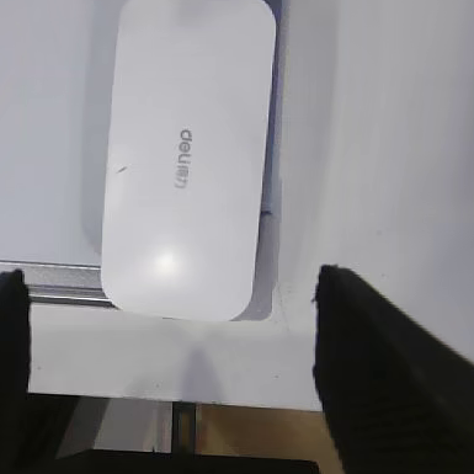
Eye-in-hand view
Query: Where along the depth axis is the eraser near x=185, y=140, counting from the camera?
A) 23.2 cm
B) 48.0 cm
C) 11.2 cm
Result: A)
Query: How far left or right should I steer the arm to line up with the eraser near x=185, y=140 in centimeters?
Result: Right by 0.8 cm.
